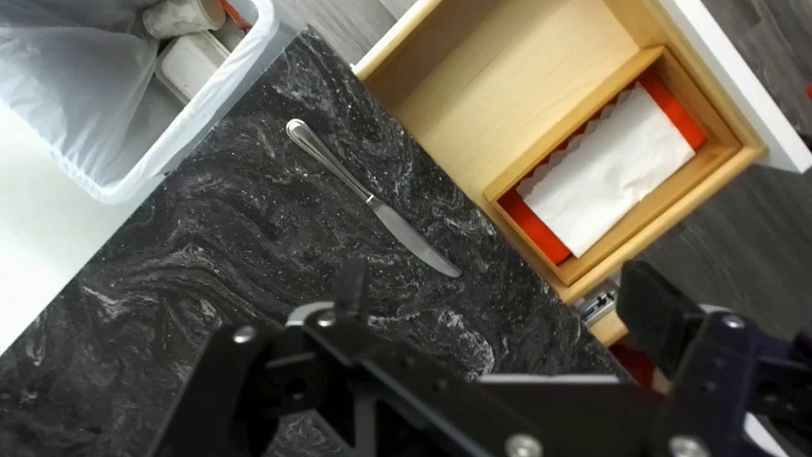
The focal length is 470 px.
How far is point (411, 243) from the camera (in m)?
0.484
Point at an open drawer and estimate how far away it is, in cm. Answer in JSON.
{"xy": [508, 88], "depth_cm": 59.0}
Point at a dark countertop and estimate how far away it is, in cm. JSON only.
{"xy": [189, 259], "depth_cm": 49.9}
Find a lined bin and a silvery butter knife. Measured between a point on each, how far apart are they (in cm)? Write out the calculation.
Lined bin: at (216, 102), depth: about 62.7 cm
Silvery butter knife: at (403, 228), depth: about 48.0 cm
Difference across the image: about 30.5 cm
Depth difference = 62.7 - 48.0 = 14.7 cm
Distance = sqrt(difference across the image^2 + depth difference^2) = sqrt(30.5^2 + 14.7^2) = 33.9 cm
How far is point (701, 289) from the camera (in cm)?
139.7
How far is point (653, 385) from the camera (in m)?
0.676
